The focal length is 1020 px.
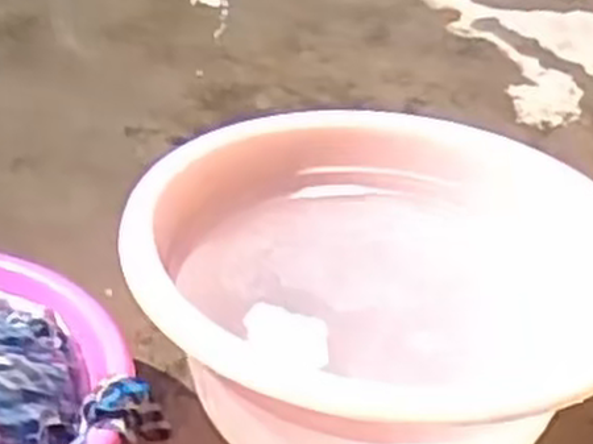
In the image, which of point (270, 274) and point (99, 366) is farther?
point (270, 274)

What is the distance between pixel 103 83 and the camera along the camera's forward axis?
1.323 m

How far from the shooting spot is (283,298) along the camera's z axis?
31.40 inches

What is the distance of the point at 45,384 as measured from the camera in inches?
27.37

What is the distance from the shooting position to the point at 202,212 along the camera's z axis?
2.848 ft

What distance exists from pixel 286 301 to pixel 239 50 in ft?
2.335

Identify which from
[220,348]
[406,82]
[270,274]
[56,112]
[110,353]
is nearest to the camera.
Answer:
[220,348]

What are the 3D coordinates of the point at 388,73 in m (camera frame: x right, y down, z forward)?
(0.125, -0.203, 1.402)

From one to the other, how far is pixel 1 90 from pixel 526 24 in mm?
802

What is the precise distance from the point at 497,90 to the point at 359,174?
52.8 cm

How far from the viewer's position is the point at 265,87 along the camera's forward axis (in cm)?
134.5

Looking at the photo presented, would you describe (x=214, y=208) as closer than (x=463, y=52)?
Yes

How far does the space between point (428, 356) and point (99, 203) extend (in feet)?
1.558

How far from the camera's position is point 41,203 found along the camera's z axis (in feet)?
3.438

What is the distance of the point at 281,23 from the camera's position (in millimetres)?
1529

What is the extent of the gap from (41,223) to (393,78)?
0.572 m

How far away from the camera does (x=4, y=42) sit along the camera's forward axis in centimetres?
139.7

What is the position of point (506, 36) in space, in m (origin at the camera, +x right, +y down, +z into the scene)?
(0.315, -0.279, 1.549)

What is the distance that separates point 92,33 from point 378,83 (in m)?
0.418

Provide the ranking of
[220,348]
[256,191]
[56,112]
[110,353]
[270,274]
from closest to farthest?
[220,348], [110,353], [270,274], [256,191], [56,112]

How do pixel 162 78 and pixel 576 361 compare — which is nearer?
pixel 576 361

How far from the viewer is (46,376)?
69.9 centimetres

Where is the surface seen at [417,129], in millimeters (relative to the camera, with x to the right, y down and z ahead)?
(107, -82, 912)
